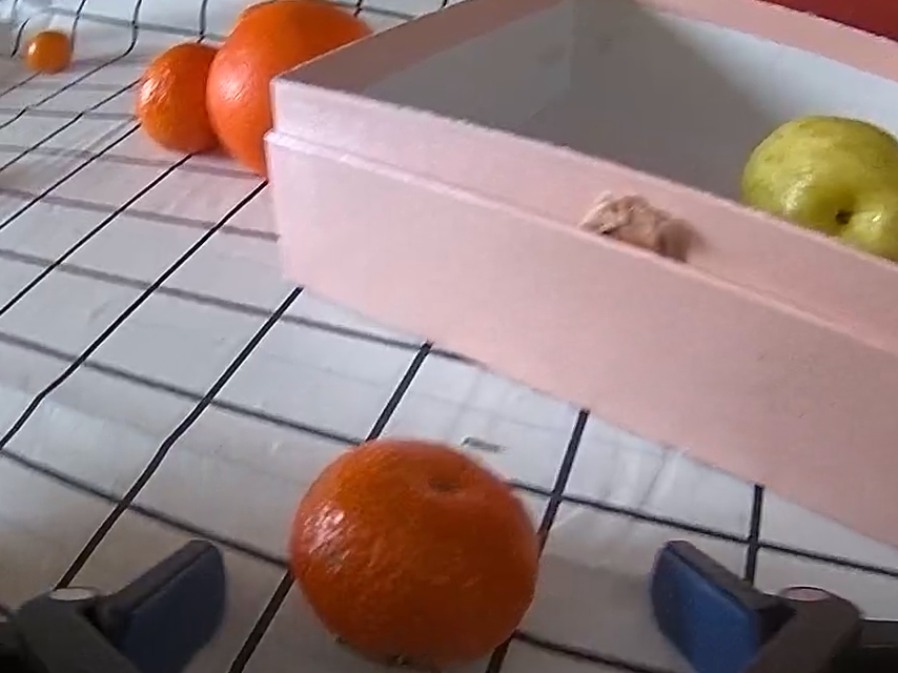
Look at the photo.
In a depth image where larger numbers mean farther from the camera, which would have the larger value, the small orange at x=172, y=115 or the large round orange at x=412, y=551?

The small orange

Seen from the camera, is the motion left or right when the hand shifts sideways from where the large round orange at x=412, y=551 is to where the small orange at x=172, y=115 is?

Left

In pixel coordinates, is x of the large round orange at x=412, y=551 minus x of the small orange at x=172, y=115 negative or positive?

Positive

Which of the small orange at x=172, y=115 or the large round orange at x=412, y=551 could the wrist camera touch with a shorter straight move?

The large round orange

